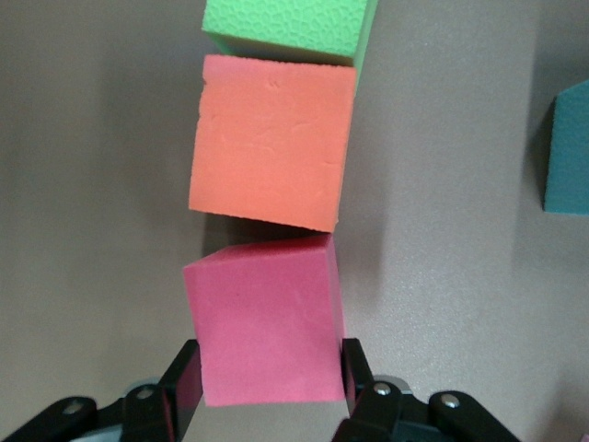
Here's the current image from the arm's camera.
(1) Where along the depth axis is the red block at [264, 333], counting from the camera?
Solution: I'd say 13.9 centimetres.
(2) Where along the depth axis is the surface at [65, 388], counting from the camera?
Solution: I'd say 21.8 centimetres.
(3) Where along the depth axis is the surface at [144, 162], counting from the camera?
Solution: I'd say 20.2 centimetres.
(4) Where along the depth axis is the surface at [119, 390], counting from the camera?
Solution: I'd say 21.4 centimetres.
